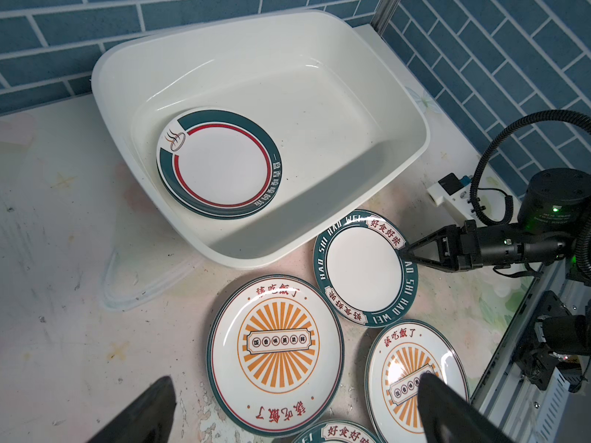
(1) Find the difference in distance from the camera, the bin at pixel (334,111) versus point (178,20). I need it in inches. Round it. Answer in JSON.
Solution: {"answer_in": 4}
(2) In this picture, how far from the camera is point (83,225) (inches)? Round it. Answer in JSON.
Solution: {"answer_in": 12}
(3) What depth would a depth sensor at the camera report for point (547,129) (inches)? Round it. Answer in JSON.
Solution: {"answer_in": 23}
